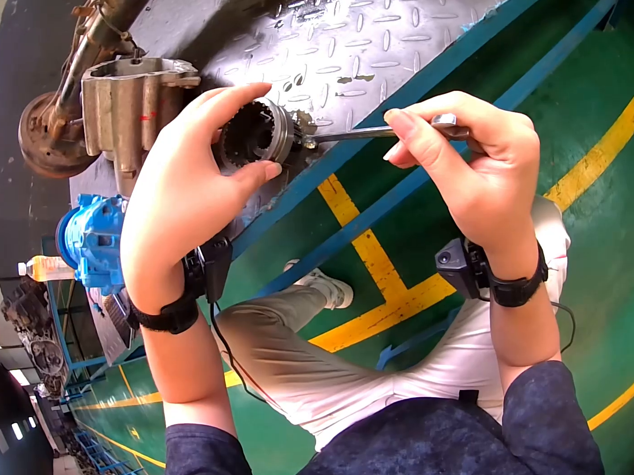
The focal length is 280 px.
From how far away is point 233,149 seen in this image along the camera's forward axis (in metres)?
0.238

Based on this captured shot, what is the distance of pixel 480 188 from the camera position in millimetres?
125

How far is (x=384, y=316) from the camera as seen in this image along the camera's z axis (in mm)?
917

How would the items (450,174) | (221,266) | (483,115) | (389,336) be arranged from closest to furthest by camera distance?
(483,115) → (450,174) → (221,266) → (389,336)

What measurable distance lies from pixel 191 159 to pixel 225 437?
280 millimetres

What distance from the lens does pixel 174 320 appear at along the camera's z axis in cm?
18.7

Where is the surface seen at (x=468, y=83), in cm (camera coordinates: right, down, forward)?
(48.8, -47.0, 67.7)

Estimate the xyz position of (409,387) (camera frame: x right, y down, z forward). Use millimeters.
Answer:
(174, 273, 438)

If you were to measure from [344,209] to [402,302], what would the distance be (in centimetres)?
37.9

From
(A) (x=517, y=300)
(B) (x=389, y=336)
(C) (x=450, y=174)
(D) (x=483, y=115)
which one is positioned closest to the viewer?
(D) (x=483, y=115)

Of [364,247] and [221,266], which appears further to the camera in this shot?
[364,247]

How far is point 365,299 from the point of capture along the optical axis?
0.952 meters

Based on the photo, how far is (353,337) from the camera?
0.979 meters

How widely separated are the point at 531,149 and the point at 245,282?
46.86 inches

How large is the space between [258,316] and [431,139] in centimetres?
55.2

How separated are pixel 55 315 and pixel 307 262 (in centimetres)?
200.5

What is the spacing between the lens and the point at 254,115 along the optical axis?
0.248 metres

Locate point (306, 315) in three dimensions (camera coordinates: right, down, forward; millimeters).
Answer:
(-25, 213, 745)

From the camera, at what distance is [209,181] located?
15.1cm

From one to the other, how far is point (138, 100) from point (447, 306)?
96.8 centimetres

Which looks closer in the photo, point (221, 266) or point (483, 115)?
point (483, 115)

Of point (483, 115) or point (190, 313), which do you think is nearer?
point (483, 115)

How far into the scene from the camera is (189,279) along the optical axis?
207mm
